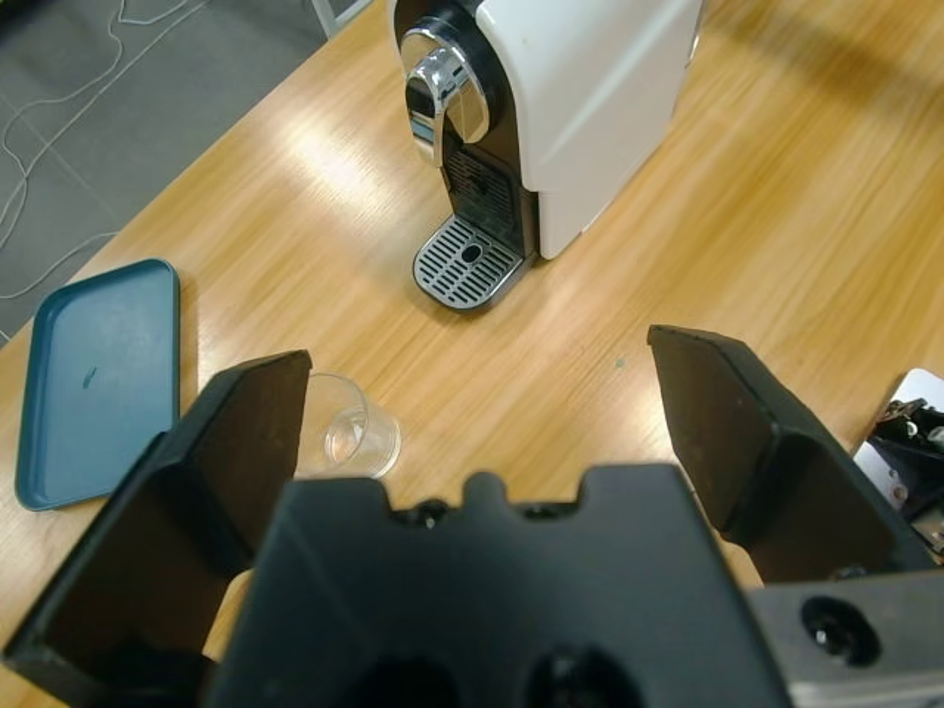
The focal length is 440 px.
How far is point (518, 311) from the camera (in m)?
0.391
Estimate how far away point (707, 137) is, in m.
0.417
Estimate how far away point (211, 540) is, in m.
0.081
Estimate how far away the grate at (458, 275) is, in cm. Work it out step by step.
Actual size ≈ 7.3 cm
Endpoints: (442, 301), (486, 235)
Size in pixels = √((486 - 442)² + (301 - 235)²) = 79 px
Distance = focal length × actual size / size in pixels = 440 × 7.3 / 79 = 40.7 cm
